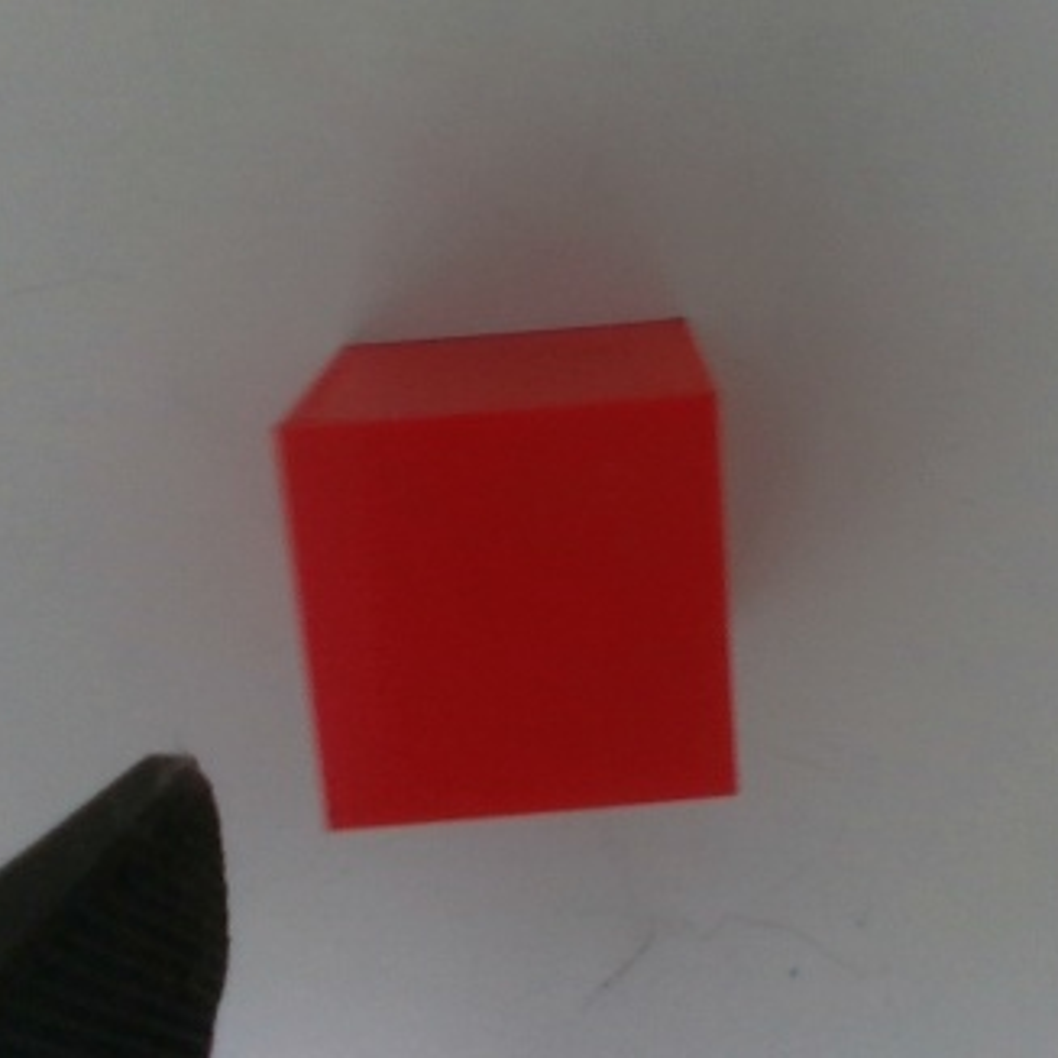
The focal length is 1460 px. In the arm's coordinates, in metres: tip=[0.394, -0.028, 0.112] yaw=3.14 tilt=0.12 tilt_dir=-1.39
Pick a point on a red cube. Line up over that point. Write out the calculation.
Red cube: at (509, 577)
Where the gripper would land: (652, 659)
Gap right in the image ≈ -0.016 m
Gap up in the image ≈ 0.010 m
Image right, in the arm's axes = (cos(yaw), sin(yaw)) = (cos(3.14), sin(3.14)) = (-1.000, 0.002)
Image up, in the arm's axes = (-sin(yaw), cos(yaw)) = (-0.002, -1.000)
Move = gap right × image right + gap up × image up = -0.016 × (-1.000, 0.002) + 0.010 × (-0.002, -1.000) = (0.016, -0.010) m
Target = tip + move = (0.394, -0.028) + (0.016, -0.010) = (0.410, -0.038) m
Length of the move = √(0.016² + (-0.010)²) = 0.019 m
Lined up already (within 0.02 m)? 0.019 < 0.02, so yes
